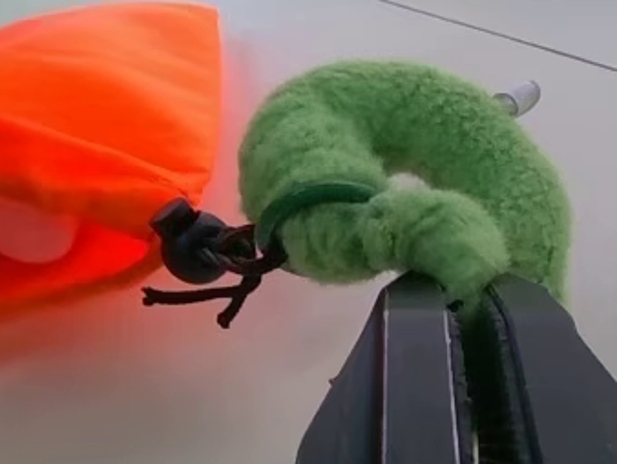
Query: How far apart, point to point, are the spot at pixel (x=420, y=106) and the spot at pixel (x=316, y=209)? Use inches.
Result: 1.1 in
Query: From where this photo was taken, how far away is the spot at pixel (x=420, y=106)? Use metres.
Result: 0.118 m
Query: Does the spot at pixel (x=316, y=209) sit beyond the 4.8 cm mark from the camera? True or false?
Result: true
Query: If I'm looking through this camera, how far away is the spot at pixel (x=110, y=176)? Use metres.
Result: 0.188 m
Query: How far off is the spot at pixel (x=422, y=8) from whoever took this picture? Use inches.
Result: 13.8 in
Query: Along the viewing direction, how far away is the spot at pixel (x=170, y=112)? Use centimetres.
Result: 24.2 cm
